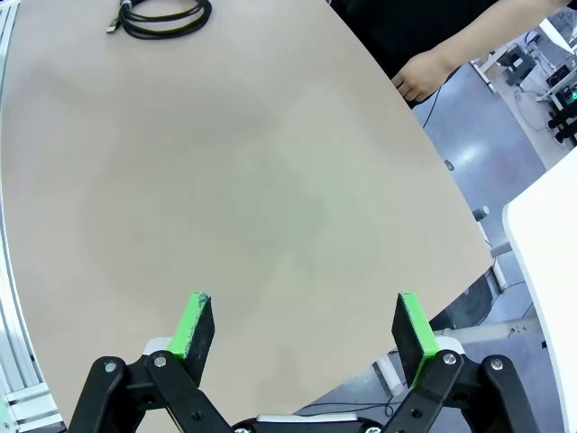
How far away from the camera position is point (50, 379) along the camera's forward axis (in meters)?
0.225

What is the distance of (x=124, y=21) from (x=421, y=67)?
21.20 inches

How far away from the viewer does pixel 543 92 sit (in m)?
3.134

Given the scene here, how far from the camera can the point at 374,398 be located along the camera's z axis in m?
1.202

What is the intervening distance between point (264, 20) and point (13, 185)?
45.3 centimetres

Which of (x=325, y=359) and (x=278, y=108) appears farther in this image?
(x=278, y=108)

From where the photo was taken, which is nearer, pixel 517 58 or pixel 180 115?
pixel 180 115

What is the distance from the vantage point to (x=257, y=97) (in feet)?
1.340

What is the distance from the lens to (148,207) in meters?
0.316

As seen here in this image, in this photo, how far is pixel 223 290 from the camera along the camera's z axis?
31.2 cm

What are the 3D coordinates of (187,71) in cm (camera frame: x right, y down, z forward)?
(-13.8, -20.5, 39.1)

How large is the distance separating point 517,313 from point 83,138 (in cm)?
210.1

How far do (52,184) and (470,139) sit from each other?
7.848ft

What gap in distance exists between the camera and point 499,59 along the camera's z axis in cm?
257.0

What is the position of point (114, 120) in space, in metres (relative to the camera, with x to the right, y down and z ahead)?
(-0.209, -0.123, 0.336)

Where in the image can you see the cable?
[162,15]

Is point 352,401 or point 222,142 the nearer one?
point 222,142

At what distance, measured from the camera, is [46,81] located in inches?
12.68
